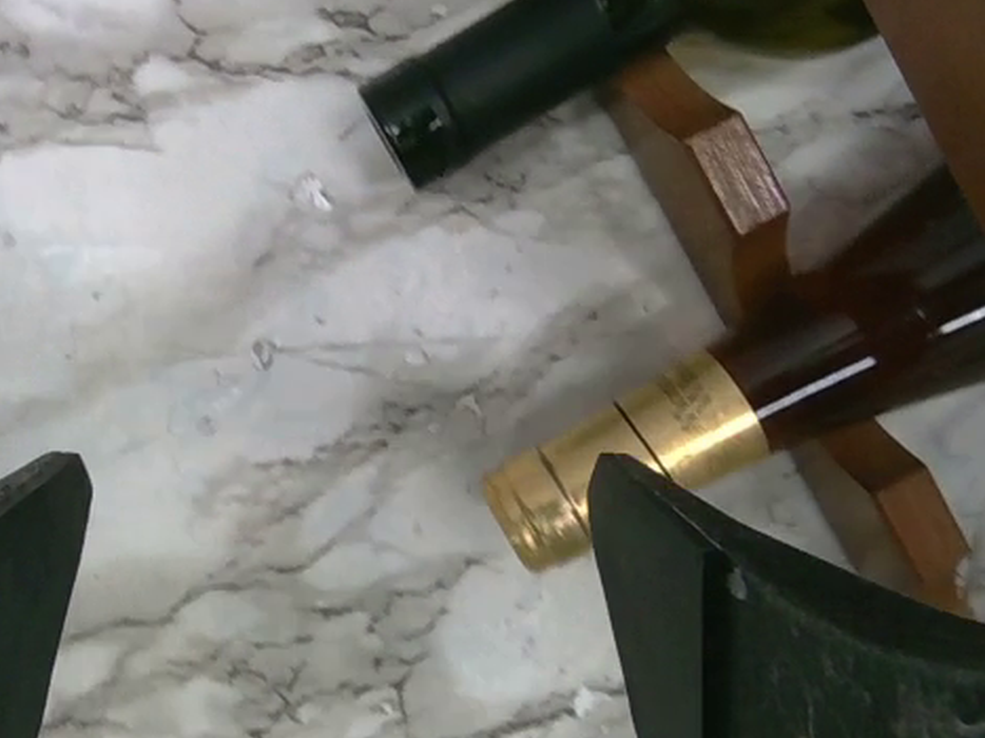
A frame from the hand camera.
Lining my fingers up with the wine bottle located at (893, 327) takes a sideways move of 0.12 meters to the right.
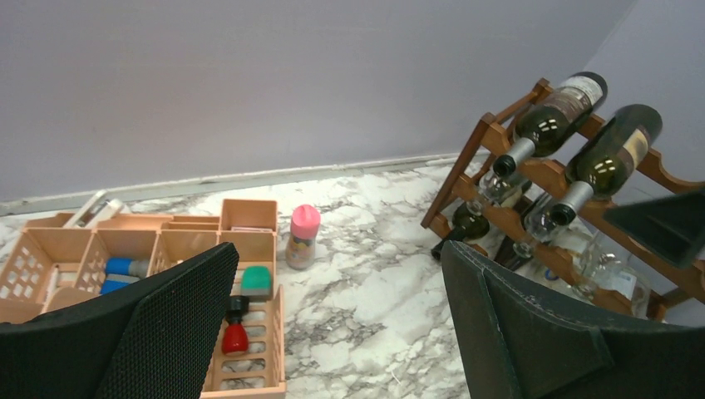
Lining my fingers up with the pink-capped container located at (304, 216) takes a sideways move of 0.06 meters to the left.
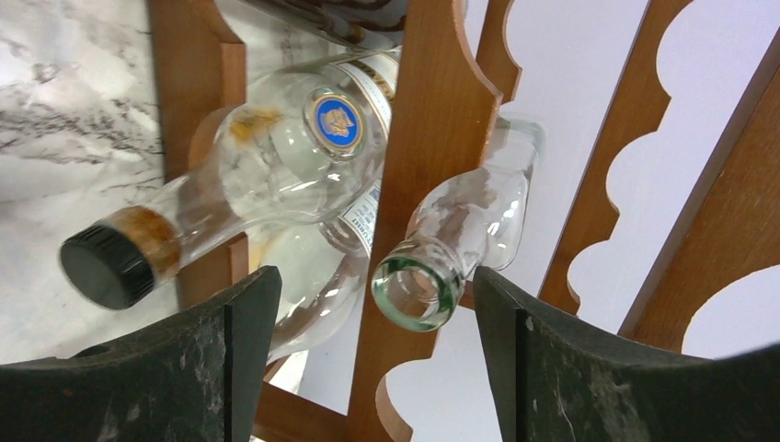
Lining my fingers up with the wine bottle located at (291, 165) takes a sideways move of 0.04 meters to the left.
